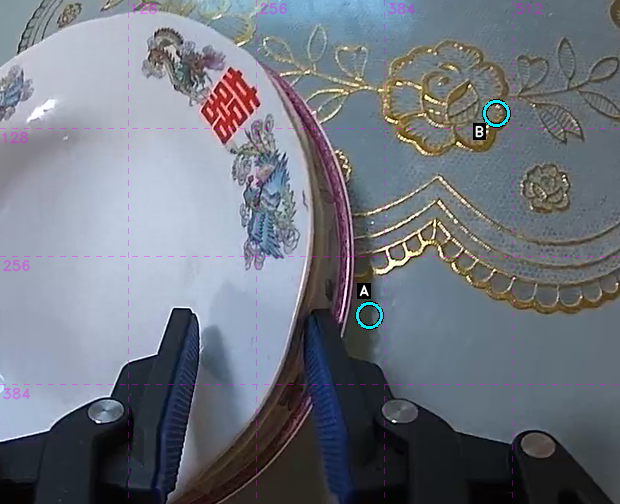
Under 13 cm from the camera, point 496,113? No.
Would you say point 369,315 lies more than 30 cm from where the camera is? No.
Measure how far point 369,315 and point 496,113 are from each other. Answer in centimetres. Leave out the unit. 9.5
